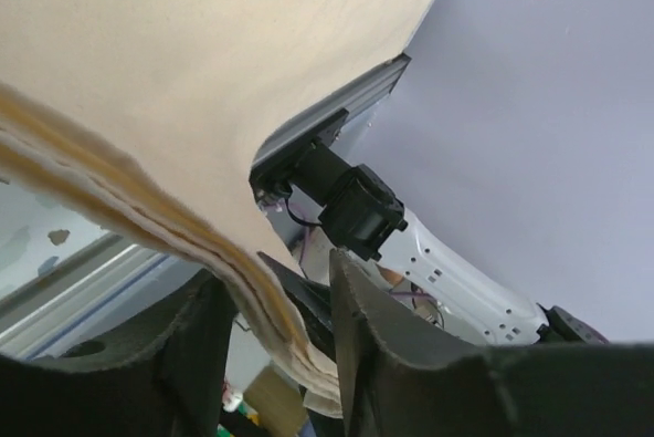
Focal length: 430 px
Q: How far must the end effector move forward until its tips are level with the cloth at pixel column 132, row 49 in centimetres? A rough figure will do.
A: 10 cm
Q: am I lined up on the cloth at pixel column 132, row 49 to within 3.2 cm
Return a boolean.
A: false
